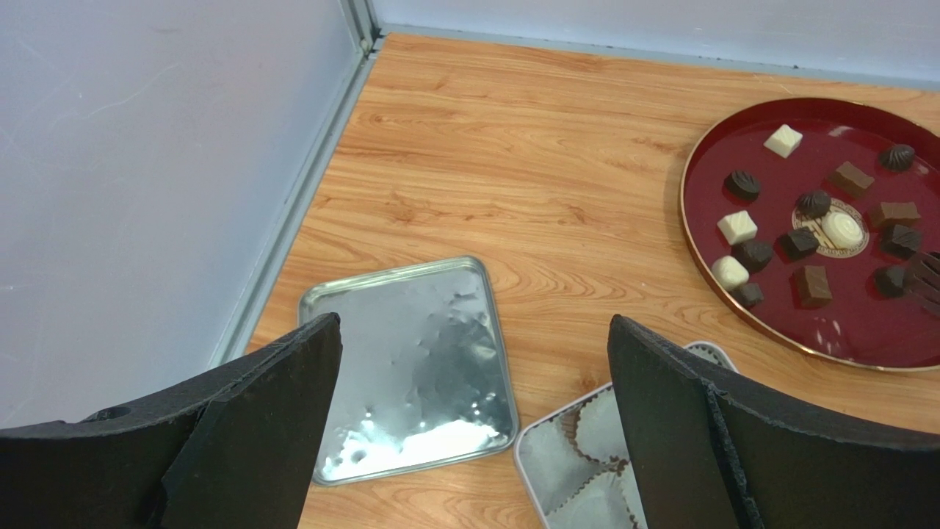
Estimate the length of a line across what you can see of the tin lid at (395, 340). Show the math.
Physical size: about 18.8 cm
Endpoints: (383, 271), (419, 469)
Size in the image = sqrt((419 - 383)^2 + (469 - 271)^2) = 201 px
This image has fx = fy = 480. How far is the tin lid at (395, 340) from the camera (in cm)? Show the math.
Depth = focal length * physical size / size in the image = 480 * 18.8 / 201 = 44.9 cm
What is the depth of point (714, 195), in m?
0.49
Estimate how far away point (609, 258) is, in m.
0.47
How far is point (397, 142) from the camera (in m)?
0.56
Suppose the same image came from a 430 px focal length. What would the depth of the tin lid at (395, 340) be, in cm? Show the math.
Depth = focal length * physical size / size in the image = 430 * 18.8 / 201 = 40.2 cm
